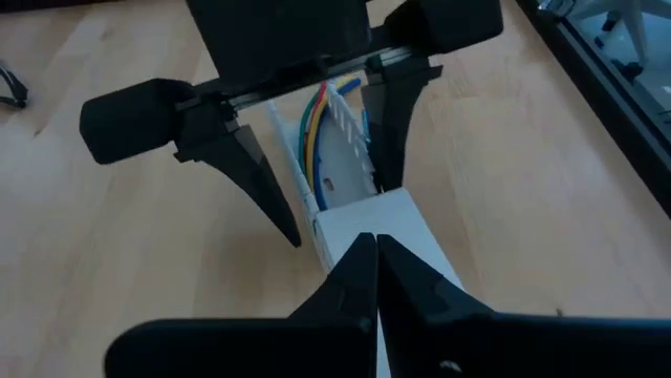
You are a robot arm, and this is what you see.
Checking: how far is the spot at (237, 48) from the spot at (168, 22)? Measure in cm. Leave out the unit.
Answer:
39.3
Checking: how far is the spot at (203, 207) from the spot at (416, 134)? Measure in cm. Leave out the unit.
Answer:
17.1
Checking: how far is the spot at (107, 57) from the spot at (234, 78)? Measure in cm. Leave out the unit.
Answer:
37.3
what depth is the spot at (237, 48) at
Measure in cm. Leave out the unit.
Answer:
9.9
